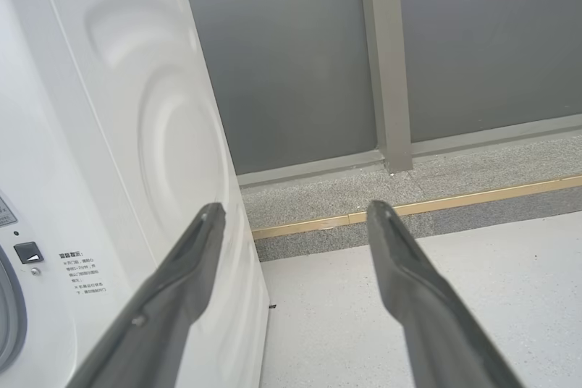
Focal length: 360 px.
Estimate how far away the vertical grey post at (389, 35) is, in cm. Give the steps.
Real span ~ 11.4 cm
Endpoints: (367, 37), (403, 34)
Apparent span = sqrt((403 - 367)**2 + (37 - 34)**2) = 36 px
Depth = focal length * real span / apparent span = 360 * 11.4 / 36 = 114.0 cm
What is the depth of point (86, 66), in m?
0.335
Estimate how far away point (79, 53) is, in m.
0.327
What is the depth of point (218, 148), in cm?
73.1
